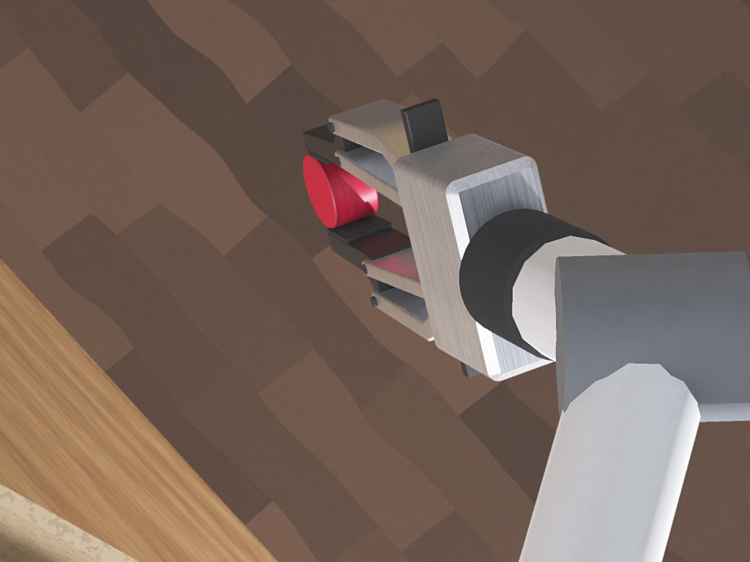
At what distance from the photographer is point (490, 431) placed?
2.54m

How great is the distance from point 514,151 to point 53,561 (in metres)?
0.41

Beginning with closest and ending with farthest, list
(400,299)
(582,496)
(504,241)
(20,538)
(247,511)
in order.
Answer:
(582,496) < (504,241) < (400,299) < (20,538) < (247,511)

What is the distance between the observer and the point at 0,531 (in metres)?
1.56

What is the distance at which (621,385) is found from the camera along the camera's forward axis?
1.11 meters

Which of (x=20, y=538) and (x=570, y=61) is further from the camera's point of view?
(x=570, y=61)

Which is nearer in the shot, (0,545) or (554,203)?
(0,545)

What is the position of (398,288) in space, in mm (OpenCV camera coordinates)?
(10, 3, 1379)

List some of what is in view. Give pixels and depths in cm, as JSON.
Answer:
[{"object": "cylinder", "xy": [338, 193], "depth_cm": 140.2}]

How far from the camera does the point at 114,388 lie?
1705mm

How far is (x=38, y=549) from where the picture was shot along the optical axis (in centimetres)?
155.0

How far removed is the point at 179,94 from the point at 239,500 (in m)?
0.34

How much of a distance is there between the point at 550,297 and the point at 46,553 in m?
0.46

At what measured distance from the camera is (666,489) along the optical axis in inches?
43.45

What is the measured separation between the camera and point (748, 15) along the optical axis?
8.641ft

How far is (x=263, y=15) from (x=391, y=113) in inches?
51.70

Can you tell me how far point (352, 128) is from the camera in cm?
133.5

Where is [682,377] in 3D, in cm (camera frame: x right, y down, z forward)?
(10.5, 3.3, 111.3)
